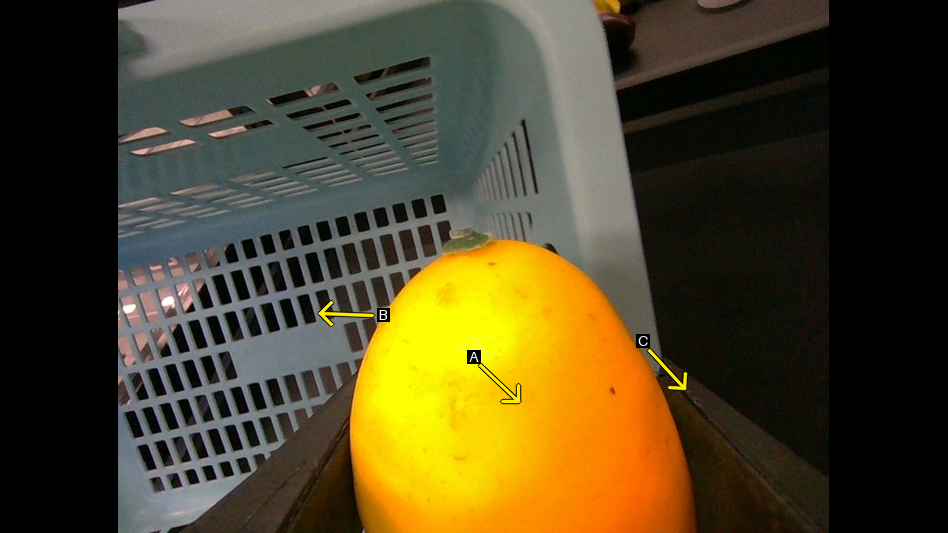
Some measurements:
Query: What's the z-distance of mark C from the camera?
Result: 8.2 centimeters
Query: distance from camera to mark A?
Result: 6.4 centimeters
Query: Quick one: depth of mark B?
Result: 31.6 centimeters
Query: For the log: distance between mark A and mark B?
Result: 27.7 centimeters
